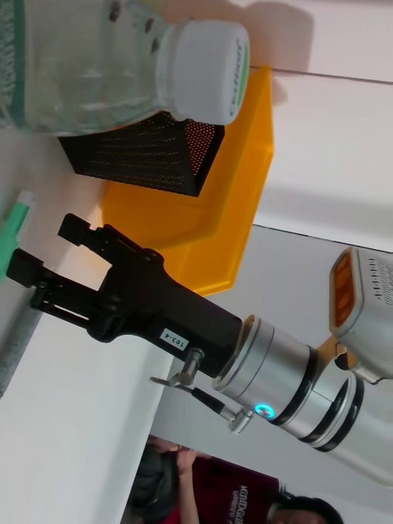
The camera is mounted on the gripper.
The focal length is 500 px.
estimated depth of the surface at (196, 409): 82 cm
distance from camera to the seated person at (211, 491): 201 cm
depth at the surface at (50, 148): 38 cm
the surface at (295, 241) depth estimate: 88 cm
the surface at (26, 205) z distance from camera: 35 cm
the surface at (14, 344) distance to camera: 38 cm
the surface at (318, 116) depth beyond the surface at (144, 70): 42 cm
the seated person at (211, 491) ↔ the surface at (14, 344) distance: 186 cm
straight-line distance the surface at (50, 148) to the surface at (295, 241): 59 cm
